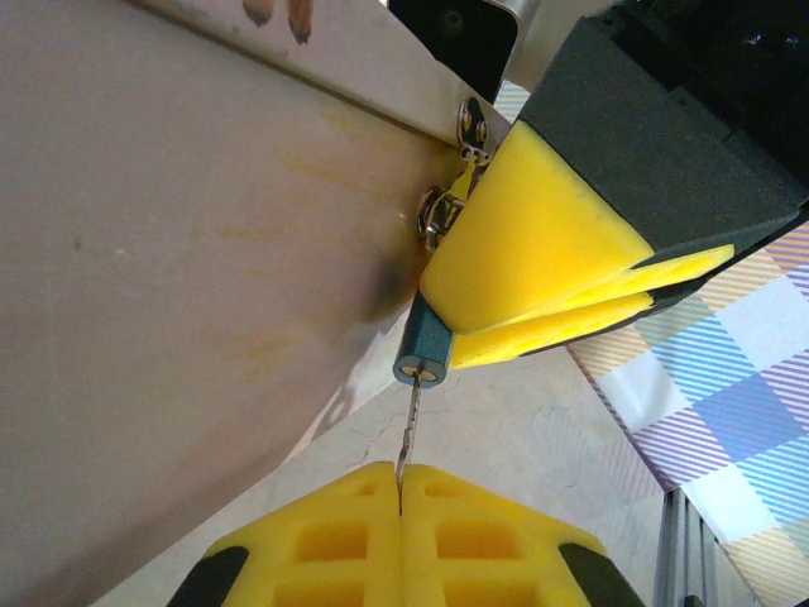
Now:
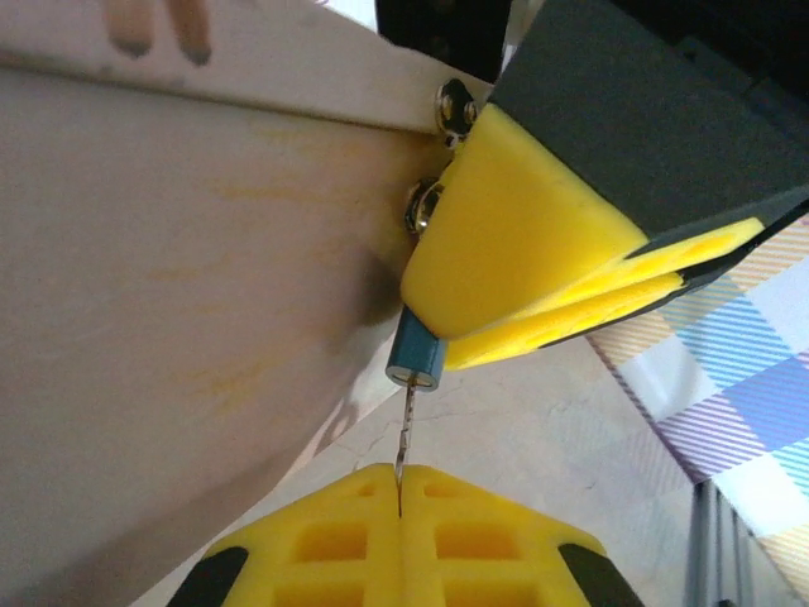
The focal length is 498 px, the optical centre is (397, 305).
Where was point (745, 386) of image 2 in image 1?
[713, 400]
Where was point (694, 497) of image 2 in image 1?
[665, 504]
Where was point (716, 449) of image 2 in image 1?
[685, 459]
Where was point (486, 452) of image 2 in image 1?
[478, 450]
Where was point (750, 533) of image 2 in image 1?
[715, 539]
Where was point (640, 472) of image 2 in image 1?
[616, 477]
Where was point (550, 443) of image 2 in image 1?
[535, 446]
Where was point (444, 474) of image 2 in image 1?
on the gripper
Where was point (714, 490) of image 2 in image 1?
[684, 498]
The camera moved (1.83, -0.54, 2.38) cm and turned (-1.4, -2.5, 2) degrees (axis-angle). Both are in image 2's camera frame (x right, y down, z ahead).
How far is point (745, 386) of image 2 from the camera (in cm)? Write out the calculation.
Same point in image 1: (713, 400)
Lens distortion: small
Corrected for the turn = (713, 400) rotated by (1.4, 2.5, -2) degrees = (746, 378)
Disparity in y = 378 − 386 = -8 px, too small to triangulate
Depth ≈ 59.8 cm
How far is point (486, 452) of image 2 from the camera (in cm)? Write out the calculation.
Same point in image 1: (478, 450)
Lens distortion: small
Corrected for the turn = (478, 450) rotated by (1.4, 2.5, -2) degrees = (505, 435)
Disparity in x = 505 − 486 = 19 px
Pixels from centre = 505 − 397 = 108 px
Depth = (focal length × move right − pixels from centre × move ahead) ÷ disparity = (498 × 1.83 − 108 × 2.38) ÷ 19 = (911.34 − 257.04) ÷ 19 = 654.3 ÷ 19 = 34.4 cm
